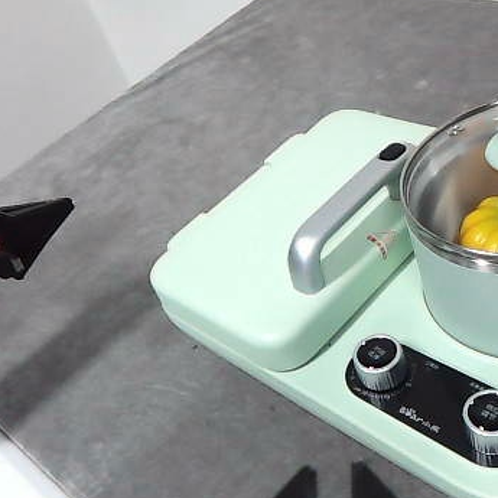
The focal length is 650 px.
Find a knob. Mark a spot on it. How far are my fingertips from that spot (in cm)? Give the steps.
Where the fingertips would meet: pixel (335, 487), depth ≈ 12.3 cm
Knob: pixel (378, 358), depth ≈ 41.7 cm
Ahead = object depth - fingertip depth = 41.7 - 12.3 = 29.4 cm
Right of the fingertips ≈ 3.0 cm
Down from the fingertips ≈ -1.2 cm
Total distance = √(ahead² + right² + down²) = √(29.4² + 3.0² + (-1.2)²) = 29.6 cm
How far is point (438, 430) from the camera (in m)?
0.392
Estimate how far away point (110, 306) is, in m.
0.640
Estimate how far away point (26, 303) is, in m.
0.677
